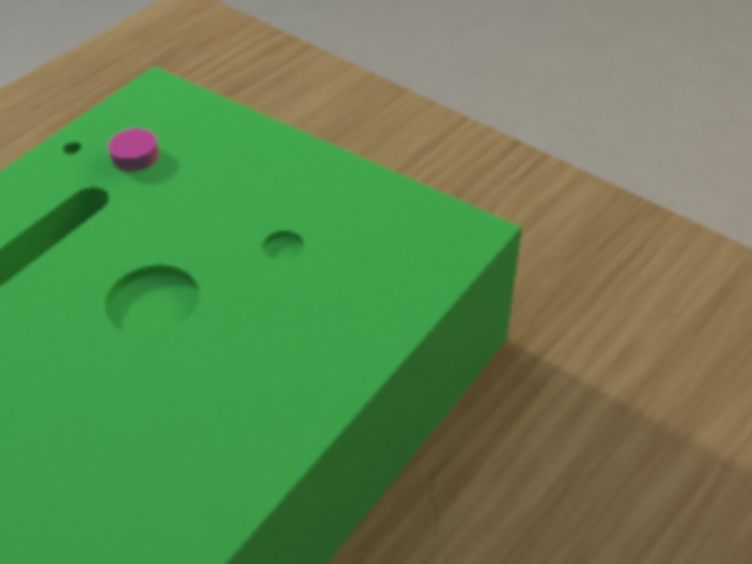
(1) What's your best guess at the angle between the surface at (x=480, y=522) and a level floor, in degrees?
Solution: About 0 degrees.
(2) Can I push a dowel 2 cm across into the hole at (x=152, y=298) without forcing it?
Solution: Yes.
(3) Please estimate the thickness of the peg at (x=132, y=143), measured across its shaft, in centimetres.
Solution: About 2 cm.
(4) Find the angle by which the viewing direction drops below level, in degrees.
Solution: About 47 degrees.
